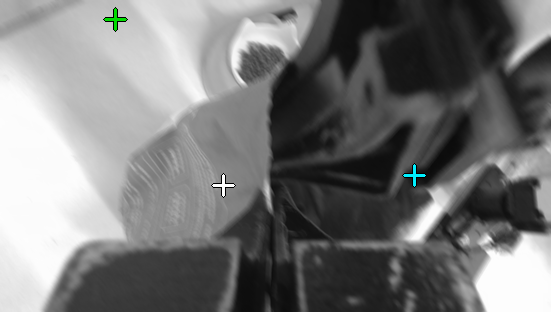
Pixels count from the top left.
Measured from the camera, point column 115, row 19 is 46.6 cm away.
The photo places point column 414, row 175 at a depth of 12.4 cm.
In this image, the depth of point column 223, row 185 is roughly 17.6 cm.
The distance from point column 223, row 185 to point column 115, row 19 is 45.1 cm.
